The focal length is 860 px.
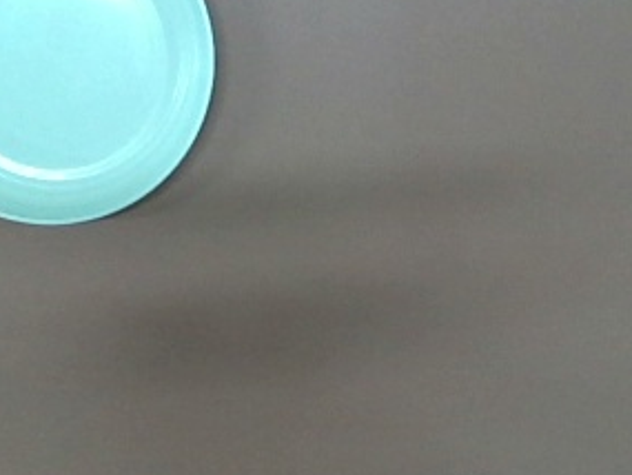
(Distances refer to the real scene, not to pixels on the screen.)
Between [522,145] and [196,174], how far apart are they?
0.203m

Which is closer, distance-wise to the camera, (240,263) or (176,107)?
(176,107)

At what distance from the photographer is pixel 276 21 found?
509 millimetres

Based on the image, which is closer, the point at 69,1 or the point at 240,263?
the point at 69,1

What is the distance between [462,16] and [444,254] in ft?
0.485

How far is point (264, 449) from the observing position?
0.580 m

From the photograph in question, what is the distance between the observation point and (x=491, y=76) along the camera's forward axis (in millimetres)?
528

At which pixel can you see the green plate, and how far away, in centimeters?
(45,52), 49.8 centimeters

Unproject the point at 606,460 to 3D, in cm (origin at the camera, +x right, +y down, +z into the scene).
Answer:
(19.2, 14.7, 59.8)

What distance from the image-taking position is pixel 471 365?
1.884 feet

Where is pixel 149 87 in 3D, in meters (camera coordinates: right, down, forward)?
(-0.100, -0.090, 0.507)

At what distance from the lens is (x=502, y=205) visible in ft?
1.800

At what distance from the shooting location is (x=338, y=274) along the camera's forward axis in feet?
1.812

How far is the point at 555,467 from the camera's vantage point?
597mm

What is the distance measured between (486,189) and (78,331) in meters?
0.275

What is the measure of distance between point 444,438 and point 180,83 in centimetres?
29.0

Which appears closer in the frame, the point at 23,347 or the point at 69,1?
the point at 69,1

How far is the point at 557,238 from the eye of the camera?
557 millimetres
